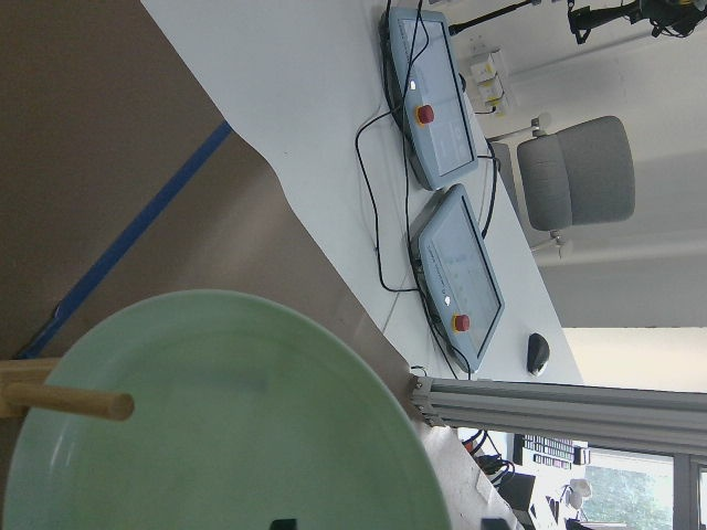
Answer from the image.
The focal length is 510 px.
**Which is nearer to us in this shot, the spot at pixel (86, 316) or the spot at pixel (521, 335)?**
the spot at pixel (86, 316)

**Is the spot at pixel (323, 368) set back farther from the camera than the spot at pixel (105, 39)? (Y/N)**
N

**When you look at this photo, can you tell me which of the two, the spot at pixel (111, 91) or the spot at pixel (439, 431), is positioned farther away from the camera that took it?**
the spot at pixel (439, 431)

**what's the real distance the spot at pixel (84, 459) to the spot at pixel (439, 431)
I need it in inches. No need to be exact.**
approximately 20 inches

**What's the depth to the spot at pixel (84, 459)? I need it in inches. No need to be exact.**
approximately 8 inches

